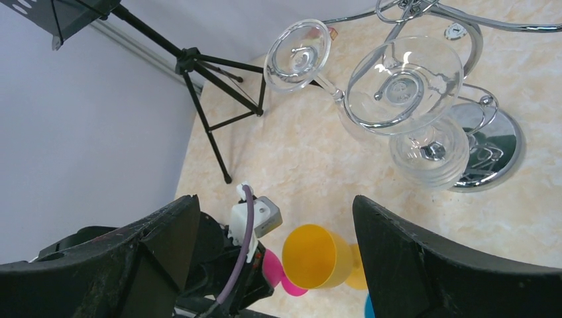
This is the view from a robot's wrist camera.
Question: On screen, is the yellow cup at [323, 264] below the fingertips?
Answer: Yes

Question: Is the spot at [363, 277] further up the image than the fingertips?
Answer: No

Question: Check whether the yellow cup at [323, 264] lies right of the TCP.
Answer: Yes

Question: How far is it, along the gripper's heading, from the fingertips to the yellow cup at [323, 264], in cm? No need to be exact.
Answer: 6

